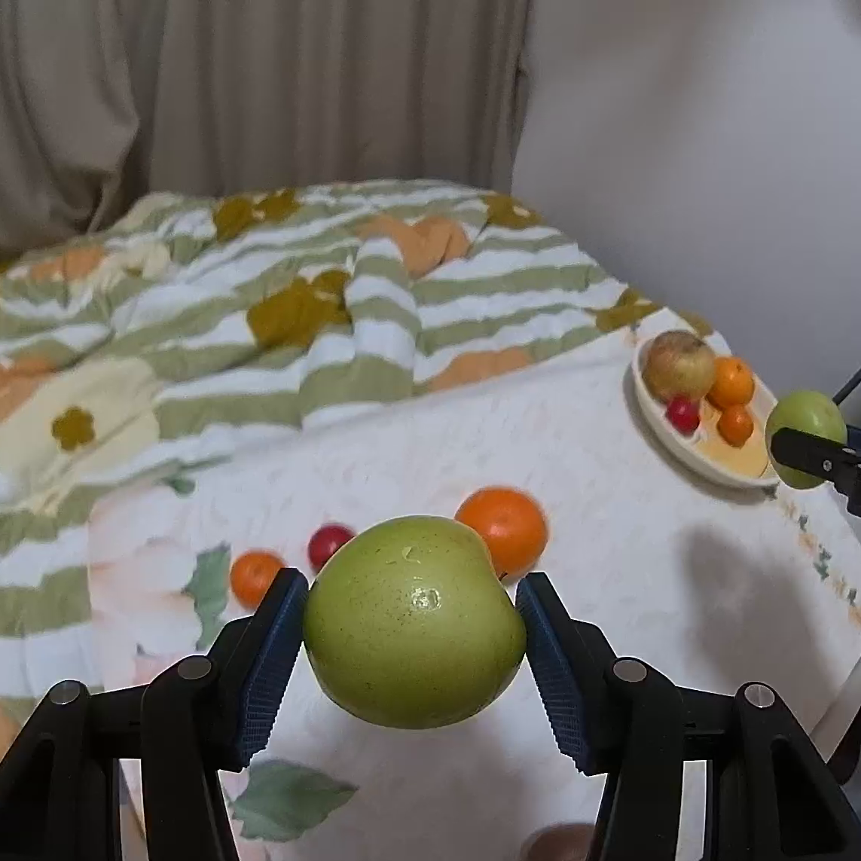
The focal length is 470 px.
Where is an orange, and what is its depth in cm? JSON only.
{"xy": [502, 514], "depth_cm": 26.5}
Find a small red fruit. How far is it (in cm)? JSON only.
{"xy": [319, 538], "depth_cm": 26.5}
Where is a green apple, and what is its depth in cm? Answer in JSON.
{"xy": [415, 637], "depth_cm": 9.4}
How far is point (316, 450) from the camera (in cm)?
33.4
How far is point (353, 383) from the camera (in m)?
0.544
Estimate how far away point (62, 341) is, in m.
0.599
